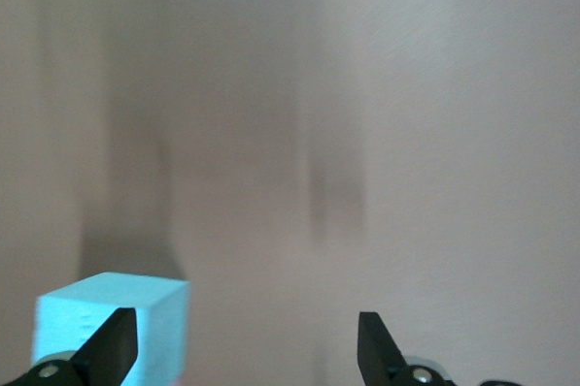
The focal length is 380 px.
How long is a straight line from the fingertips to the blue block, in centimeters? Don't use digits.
Nine centimetres.

